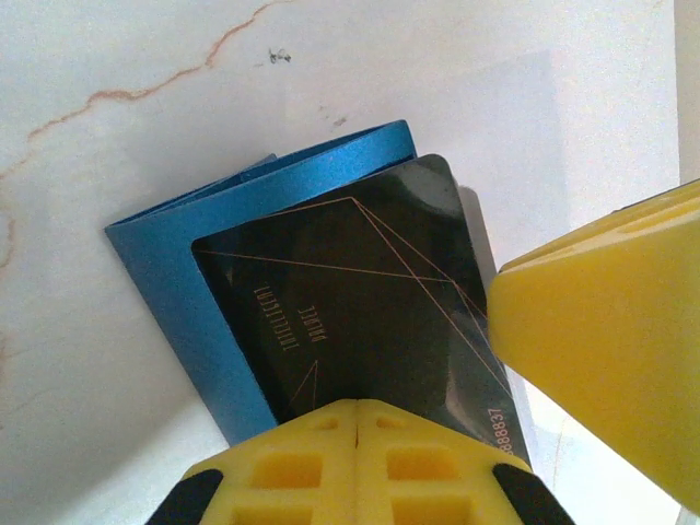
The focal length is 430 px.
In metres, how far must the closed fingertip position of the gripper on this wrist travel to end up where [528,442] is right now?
0.04

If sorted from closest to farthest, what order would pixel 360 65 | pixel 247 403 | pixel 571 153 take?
pixel 247 403, pixel 360 65, pixel 571 153

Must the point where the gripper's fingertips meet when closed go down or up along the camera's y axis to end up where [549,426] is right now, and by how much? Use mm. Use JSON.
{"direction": "down", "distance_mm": 52}

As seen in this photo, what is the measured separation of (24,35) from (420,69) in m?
0.11

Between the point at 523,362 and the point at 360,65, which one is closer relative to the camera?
the point at 523,362

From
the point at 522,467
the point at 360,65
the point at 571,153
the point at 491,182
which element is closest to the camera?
the point at 522,467

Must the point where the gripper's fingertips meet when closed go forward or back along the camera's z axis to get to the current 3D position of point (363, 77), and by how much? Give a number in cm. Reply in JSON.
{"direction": "forward", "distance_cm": 3.5}

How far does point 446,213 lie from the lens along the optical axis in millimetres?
77

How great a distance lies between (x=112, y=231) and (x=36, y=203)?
1.3 centimetres

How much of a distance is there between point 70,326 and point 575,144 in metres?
0.24

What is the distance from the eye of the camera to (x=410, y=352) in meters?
0.09

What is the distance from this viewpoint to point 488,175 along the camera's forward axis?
176mm

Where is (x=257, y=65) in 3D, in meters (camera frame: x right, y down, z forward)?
(-0.023, -0.049, 0.106)

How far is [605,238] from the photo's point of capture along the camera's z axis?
63 millimetres

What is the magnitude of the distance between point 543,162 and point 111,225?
19.2 centimetres

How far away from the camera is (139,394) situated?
91 millimetres

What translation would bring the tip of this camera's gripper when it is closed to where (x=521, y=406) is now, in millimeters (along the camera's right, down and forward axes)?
(36, -3, 0)

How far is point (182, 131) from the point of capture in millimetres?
94

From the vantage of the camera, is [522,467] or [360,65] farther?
[360,65]

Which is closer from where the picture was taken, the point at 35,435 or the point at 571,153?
the point at 35,435

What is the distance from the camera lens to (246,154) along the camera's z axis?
0.10 metres

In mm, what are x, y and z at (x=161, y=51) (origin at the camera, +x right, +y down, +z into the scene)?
(-40, -45, 90)

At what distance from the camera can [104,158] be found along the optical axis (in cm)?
8.4

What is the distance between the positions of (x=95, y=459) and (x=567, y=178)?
23.3 centimetres

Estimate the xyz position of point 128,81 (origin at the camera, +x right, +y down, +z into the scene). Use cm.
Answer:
(-4.5, -3.7, 8.7)

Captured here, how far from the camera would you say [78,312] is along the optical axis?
83mm

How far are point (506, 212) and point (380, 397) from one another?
126 millimetres
